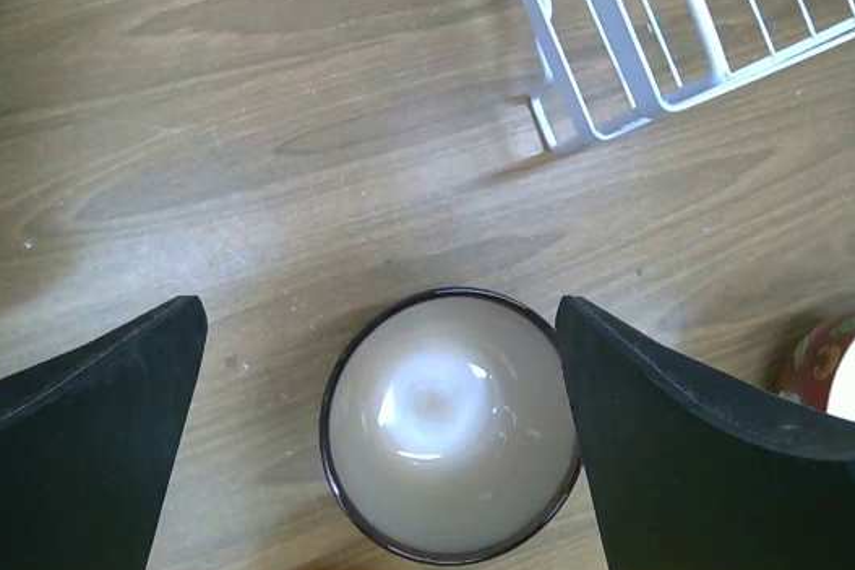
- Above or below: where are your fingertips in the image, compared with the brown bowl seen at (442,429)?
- In the image, the fingertips are above the brown bowl seen at (442,429).
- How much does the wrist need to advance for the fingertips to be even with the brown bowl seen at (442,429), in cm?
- Close to 4.5 cm.
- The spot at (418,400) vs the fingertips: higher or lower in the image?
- The spot at (418,400) is lower in the image.
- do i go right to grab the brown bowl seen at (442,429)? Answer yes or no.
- Yes.
